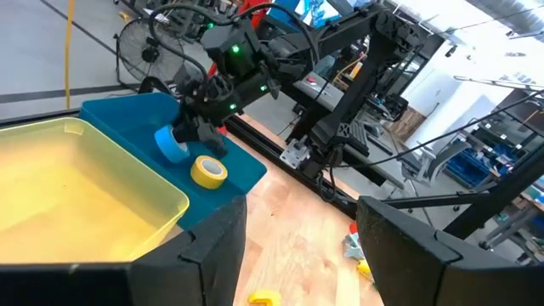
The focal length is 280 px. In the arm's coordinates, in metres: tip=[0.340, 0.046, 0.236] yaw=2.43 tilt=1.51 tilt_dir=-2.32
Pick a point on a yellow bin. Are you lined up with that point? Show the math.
Yellow bin: at (76, 195)
Where the gripper would land if it went straight down: below the image
Offset right in the image ~ -0.155 m
Offset up in the image ~ 0.192 m
Image right, in the arm's axes = (cos(yaw), sin(yaw)) = (cos(2.43), sin(2.43)) = (-0.757, 0.653)
Image up, in the arm's axes = (-sin(yaw), cos(yaw)) = (-0.653, -0.757)
Move = offset right * image right + offset up * image up = -0.155 * (-0.757, 0.653) + 0.192 * (-0.653, -0.757) = (-0.008, -0.247) m
Goal = tip + move = (0.340, 0.046) + (-0.008, -0.247) = (0.332, -0.201) m
Length of the move = sqrt((-0.008)**2 + (-0.247)**2) = 0.247 m
Lined up (within 0.02 m)? 0.247 >= 0.02, so no
